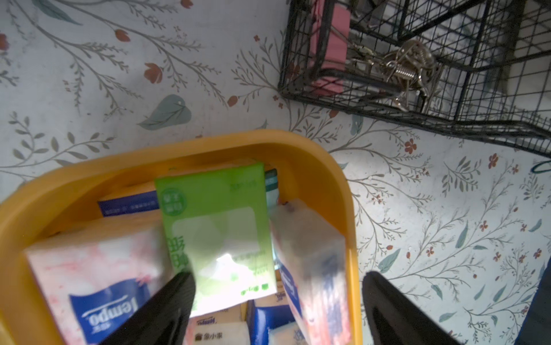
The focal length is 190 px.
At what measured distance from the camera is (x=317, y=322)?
97 millimetres

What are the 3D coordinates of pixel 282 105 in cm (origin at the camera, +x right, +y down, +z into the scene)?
(0.6, -4.9, 15.2)

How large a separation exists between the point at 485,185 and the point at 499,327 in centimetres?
24.5

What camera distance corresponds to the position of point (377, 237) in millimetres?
203

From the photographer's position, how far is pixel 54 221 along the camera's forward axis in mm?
92

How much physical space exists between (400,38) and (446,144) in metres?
0.117

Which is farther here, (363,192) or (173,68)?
(363,192)

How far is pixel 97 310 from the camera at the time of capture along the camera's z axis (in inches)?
3.41

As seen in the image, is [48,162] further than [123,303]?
Yes

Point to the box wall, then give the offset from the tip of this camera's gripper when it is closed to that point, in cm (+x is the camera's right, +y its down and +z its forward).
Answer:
(343,191), offset (3.5, -4.1, 0.5)

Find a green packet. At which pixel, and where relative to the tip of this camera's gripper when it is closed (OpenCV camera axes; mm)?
(214, 227), offset (-28, -26, -5)

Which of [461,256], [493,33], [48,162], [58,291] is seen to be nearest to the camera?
[58,291]

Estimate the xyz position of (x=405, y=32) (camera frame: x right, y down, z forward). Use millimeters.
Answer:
(109, -109, 161)

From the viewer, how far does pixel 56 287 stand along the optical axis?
0.081 metres

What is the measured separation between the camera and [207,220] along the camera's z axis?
89 mm

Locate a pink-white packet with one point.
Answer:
(310, 269)

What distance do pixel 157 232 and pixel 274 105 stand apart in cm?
11.1

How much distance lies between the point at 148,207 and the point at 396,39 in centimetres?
21.7

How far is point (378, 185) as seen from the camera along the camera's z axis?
0.625ft

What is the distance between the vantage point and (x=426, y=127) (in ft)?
0.608
